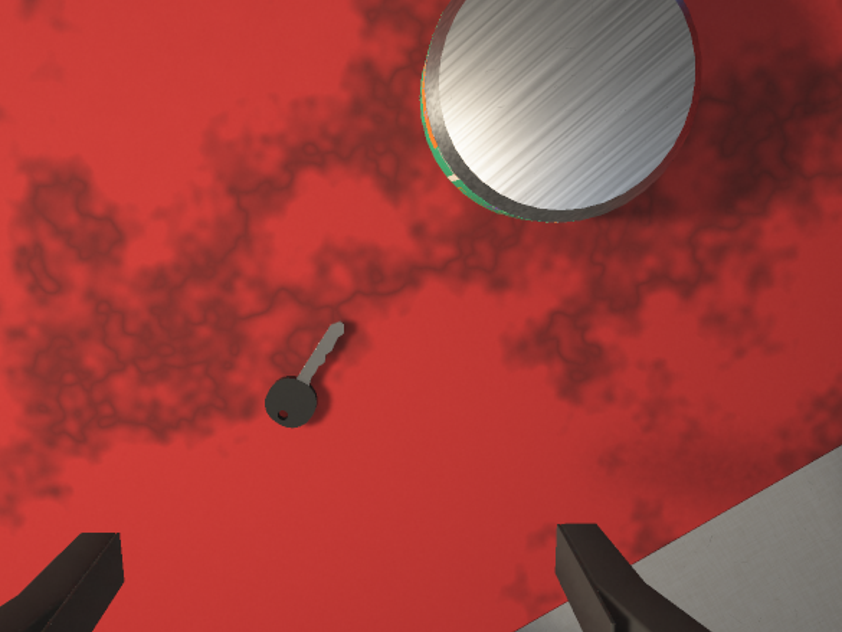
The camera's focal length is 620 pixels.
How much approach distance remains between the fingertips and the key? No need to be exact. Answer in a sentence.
That'd be 89 millimetres.

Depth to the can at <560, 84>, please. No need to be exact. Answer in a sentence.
It's about 187 millimetres away.

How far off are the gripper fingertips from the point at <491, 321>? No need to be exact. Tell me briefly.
roughly 112 millimetres

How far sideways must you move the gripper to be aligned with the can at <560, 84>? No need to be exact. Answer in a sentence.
That's 65 millimetres to the right.

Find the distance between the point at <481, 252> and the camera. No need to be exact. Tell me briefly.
Somewhere near 230 millimetres.

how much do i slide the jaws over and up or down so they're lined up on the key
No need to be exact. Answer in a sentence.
Jog 20 millimetres to the left and 13 millimetres up.

